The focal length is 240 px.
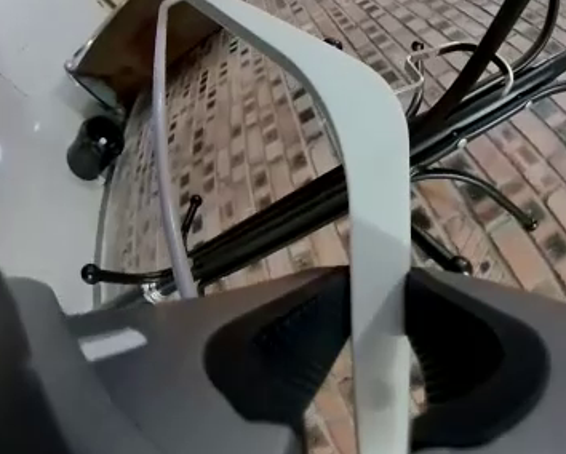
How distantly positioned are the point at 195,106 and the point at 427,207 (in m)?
1.007

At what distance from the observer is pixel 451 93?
5.28 inches

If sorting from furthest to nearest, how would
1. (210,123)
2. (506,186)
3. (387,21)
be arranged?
1. (210,123)
2. (387,21)
3. (506,186)

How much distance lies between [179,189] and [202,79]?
59.2 cm

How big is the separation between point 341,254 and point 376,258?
1.265 feet

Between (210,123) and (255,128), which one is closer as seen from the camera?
(255,128)

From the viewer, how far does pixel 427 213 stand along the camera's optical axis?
0.383m

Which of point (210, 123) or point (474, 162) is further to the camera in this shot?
point (210, 123)

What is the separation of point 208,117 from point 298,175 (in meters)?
0.542

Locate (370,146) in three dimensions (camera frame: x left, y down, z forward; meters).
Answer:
(-0.032, -0.030, 0.085)

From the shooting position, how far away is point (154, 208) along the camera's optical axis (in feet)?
3.027

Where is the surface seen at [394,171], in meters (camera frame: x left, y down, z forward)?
(-0.042, -0.020, 0.084)

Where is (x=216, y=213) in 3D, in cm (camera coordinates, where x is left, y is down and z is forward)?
(18.4, -3.4, 71.5)

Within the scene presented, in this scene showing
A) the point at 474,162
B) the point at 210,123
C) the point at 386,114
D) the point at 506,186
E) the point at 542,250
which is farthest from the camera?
the point at 210,123

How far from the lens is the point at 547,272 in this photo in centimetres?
24.4

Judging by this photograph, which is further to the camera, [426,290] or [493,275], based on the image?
[493,275]

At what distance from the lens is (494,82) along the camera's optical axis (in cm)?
14.8

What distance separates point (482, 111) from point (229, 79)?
39.33 inches

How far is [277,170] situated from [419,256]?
0.401 meters

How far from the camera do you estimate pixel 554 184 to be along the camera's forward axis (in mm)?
240

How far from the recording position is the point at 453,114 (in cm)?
17.3

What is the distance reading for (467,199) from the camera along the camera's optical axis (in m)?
0.340

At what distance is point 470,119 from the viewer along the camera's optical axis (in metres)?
0.167
